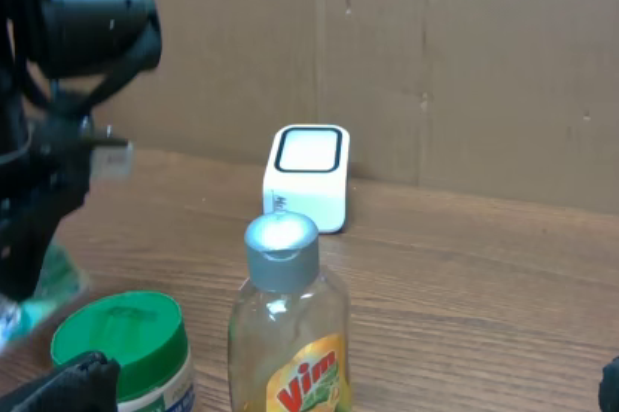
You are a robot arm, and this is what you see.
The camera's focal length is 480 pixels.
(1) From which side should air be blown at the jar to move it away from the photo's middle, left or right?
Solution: right
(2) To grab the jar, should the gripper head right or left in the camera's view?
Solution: left
